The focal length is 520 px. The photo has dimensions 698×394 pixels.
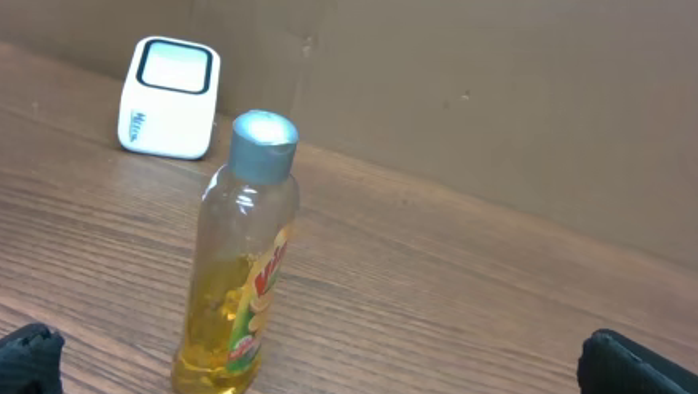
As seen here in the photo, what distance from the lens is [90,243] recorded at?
37.9 centimetres

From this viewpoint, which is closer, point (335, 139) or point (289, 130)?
point (289, 130)

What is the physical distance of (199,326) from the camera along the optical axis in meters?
0.272

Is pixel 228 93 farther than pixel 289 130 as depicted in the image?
Yes

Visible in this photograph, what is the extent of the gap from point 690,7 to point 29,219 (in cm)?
63.0

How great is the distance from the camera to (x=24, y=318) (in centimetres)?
30.7

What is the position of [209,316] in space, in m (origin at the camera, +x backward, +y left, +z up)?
(-0.265, 0.071, -0.061)

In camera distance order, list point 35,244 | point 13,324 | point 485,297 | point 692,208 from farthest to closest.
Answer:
point 692,208
point 485,297
point 35,244
point 13,324

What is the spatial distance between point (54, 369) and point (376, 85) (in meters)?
0.542

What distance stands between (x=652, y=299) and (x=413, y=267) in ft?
0.863

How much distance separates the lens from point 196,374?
0.285 metres

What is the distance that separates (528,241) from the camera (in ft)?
1.878

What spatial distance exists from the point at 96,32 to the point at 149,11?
8.5cm

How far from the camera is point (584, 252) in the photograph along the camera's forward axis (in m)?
0.587

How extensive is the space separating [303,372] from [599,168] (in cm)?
43.5

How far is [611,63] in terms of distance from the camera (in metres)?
0.545

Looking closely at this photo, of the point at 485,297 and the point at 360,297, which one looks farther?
the point at 485,297

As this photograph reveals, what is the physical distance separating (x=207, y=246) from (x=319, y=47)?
1.319 ft

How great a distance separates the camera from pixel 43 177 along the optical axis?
1.420ft

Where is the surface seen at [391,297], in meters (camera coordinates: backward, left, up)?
(-0.423, -0.034, -0.080)

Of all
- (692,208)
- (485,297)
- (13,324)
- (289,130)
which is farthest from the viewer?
(692,208)

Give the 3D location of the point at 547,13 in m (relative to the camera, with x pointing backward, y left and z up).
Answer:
(-0.536, -0.208, 0.193)

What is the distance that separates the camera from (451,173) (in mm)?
633
